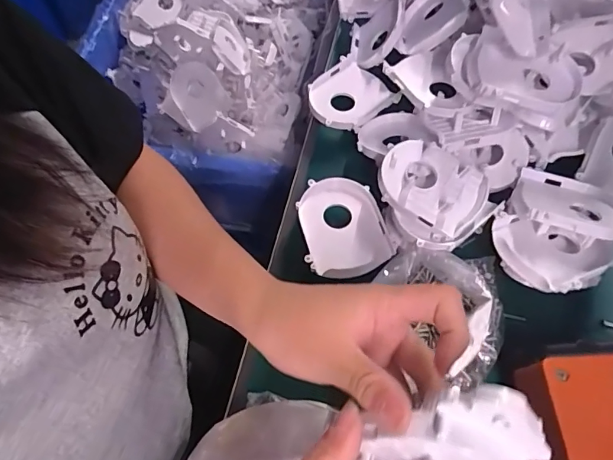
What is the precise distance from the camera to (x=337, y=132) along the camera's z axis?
432 mm

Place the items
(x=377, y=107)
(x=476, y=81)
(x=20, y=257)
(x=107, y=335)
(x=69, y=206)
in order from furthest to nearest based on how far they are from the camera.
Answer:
(x=377, y=107) → (x=476, y=81) → (x=107, y=335) → (x=69, y=206) → (x=20, y=257)

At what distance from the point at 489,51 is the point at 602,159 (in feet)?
0.44

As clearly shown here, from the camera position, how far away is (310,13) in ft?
2.67

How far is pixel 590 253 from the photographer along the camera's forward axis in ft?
1.12

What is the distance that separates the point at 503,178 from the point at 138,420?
34.4 centimetres

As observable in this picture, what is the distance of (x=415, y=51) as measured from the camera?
16.52 inches

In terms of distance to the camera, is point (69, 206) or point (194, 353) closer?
point (69, 206)

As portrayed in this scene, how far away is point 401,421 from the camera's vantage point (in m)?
0.19

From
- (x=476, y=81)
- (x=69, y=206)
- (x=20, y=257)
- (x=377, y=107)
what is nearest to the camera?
(x=20, y=257)

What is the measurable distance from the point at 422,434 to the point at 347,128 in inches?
11.48

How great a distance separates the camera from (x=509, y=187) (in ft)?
1.29

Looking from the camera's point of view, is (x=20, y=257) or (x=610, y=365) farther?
(x=610, y=365)

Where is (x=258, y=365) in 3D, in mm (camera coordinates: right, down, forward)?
(-36, 99, 329)

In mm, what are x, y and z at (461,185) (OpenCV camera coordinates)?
(122, -35, 362)

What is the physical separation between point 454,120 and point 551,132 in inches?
3.23

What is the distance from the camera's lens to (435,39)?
410 mm

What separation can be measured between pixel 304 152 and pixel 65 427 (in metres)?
0.29

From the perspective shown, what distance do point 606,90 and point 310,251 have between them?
27.1cm

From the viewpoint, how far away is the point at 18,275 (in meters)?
0.21

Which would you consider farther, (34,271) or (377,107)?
(377,107)

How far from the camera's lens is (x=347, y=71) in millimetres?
452

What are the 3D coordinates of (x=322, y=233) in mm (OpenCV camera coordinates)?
(13, 3, 369)
